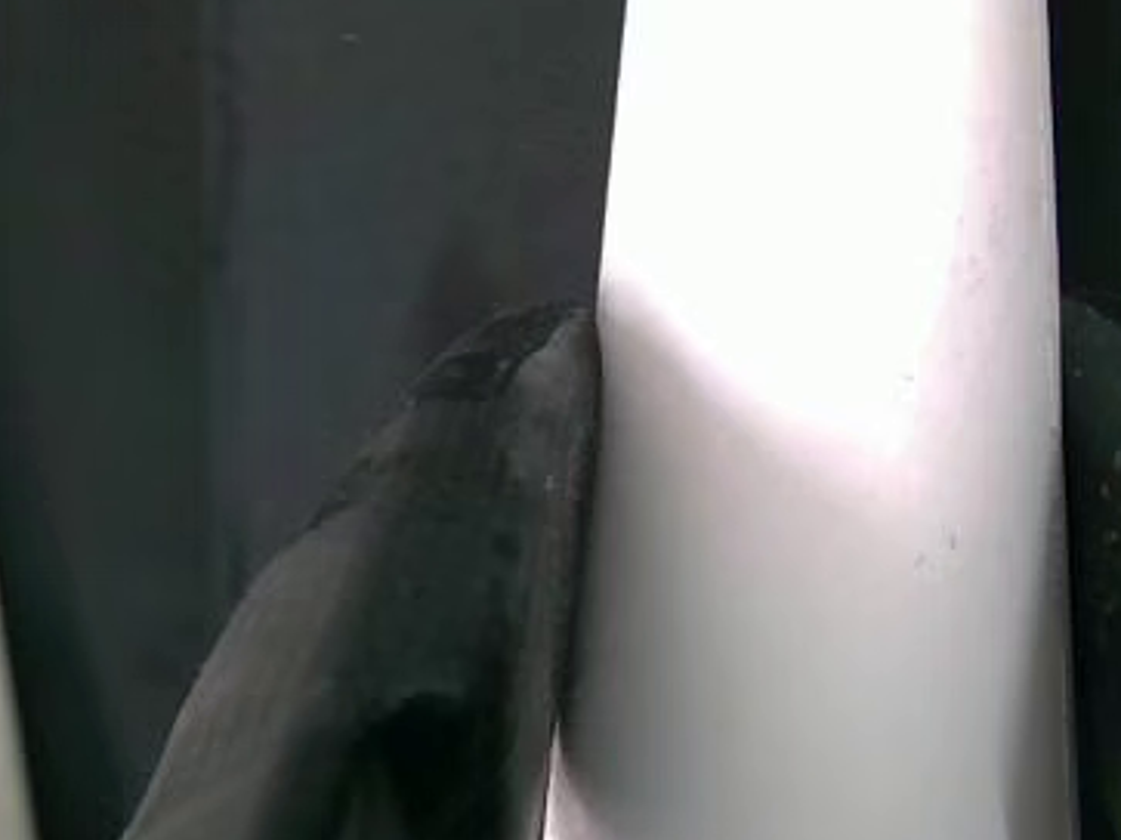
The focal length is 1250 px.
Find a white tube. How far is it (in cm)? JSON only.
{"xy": [810, 795], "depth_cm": 7.5}
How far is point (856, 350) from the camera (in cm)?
8.2
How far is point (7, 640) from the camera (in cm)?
17.0
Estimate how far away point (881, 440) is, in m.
0.08
